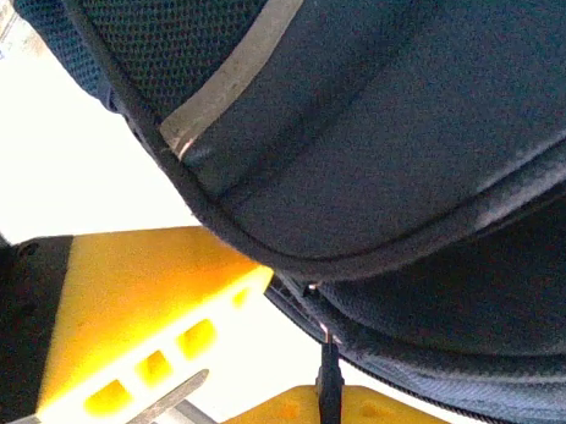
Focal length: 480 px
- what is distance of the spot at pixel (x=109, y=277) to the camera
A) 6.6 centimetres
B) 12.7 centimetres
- B)
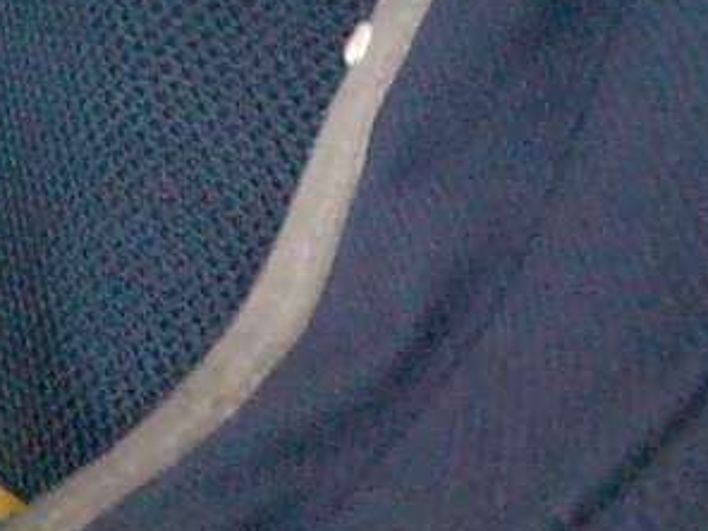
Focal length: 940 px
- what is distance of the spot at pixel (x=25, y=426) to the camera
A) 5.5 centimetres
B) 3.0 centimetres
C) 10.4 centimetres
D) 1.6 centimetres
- C)
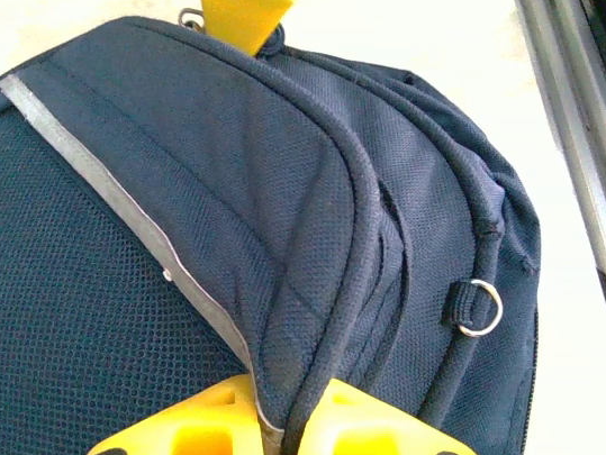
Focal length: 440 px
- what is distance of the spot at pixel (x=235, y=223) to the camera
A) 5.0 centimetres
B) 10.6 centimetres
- B)
